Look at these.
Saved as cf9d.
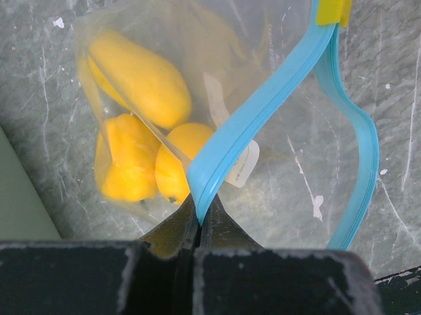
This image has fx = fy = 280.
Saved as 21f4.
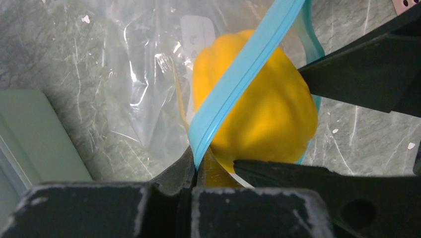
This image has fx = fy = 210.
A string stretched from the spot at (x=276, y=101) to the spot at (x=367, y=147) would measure 28 centimetres.
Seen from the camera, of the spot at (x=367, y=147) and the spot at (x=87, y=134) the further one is the spot at (x=87, y=134).
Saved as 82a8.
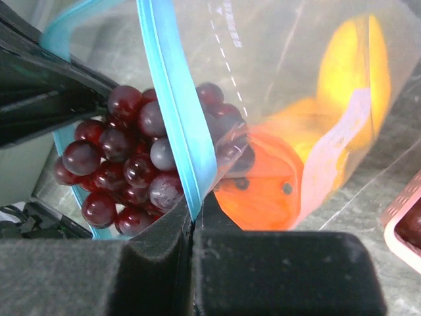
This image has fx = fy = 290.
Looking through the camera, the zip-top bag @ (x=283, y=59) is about 37 centimetres away.
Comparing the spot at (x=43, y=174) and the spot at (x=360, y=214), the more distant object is the spot at (x=43, y=174).
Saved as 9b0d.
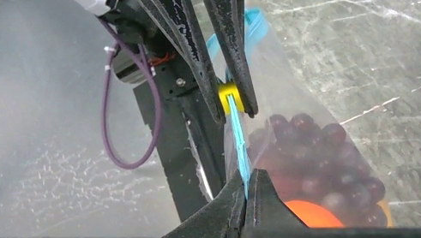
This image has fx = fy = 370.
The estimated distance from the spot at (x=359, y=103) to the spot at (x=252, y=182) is 40 centimetres.
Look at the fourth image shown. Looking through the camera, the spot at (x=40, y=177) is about 64 centimetres away.
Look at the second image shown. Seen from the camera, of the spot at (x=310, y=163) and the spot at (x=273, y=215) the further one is the spot at (x=310, y=163).
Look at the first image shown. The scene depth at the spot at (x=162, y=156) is 26 centimetres.
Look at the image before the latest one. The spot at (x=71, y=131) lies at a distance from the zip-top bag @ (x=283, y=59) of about 28 centimetres.
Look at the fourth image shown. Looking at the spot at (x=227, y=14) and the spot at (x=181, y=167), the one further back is the spot at (x=181, y=167).
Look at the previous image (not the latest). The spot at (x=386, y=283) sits 32 centimetres from the camera.
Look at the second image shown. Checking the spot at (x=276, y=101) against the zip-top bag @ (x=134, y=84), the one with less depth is the spot at (x=276, y=101).
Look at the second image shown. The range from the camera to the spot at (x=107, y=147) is 36 centimetres.
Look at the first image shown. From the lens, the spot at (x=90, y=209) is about 37 centimetres away.
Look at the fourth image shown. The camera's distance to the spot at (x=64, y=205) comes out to 61 centimetres.
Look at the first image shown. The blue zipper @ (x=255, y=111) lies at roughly 10 centimetres from the camera.
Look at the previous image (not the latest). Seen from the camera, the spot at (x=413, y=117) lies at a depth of 32 centimetres.
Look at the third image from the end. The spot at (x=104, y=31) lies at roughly 31 centimetres from the camera.
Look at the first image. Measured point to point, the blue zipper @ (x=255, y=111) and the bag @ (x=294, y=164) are 24 centimetres apart.
